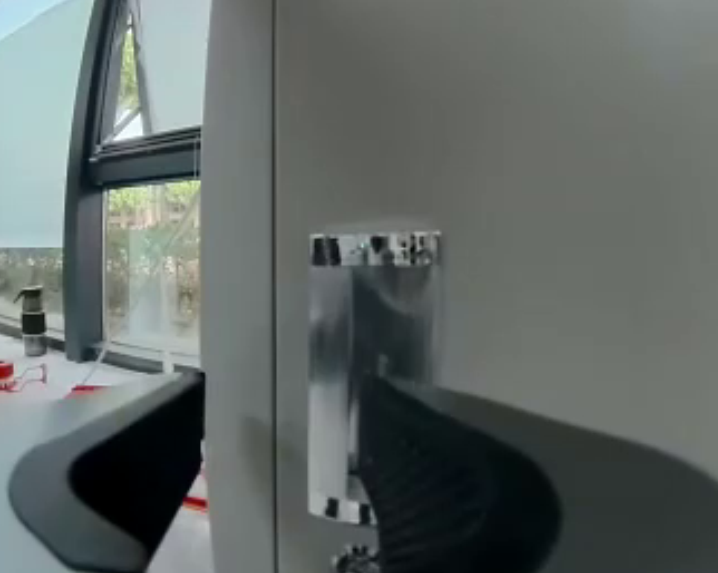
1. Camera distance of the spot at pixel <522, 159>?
102 mm, roughly.
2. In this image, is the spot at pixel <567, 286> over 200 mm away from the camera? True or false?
False.
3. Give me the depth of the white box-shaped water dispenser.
I'd need a view that shows the white box-shaped water dispenser, and this one doesn't.
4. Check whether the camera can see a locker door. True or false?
True.
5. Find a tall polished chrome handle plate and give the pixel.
<373, 357>
